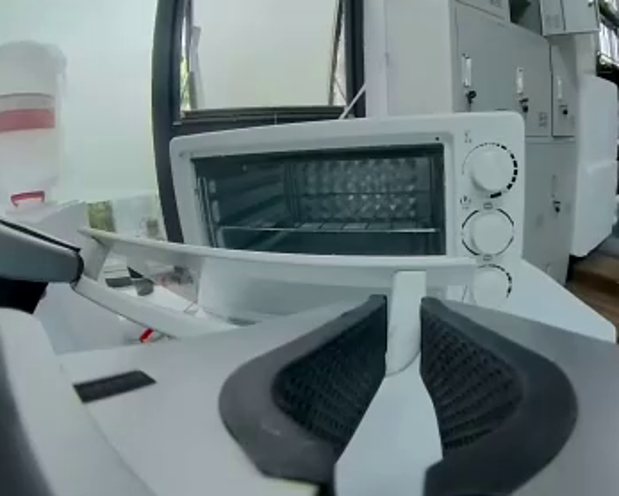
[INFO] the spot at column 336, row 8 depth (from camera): 1.067 m
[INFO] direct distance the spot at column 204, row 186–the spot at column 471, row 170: 0.337 m
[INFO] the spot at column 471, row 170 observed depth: 0.206 m
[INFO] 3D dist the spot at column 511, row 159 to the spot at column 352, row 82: 1.239 m
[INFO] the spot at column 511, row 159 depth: 0.185 m
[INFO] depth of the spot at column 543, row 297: 0.324 m
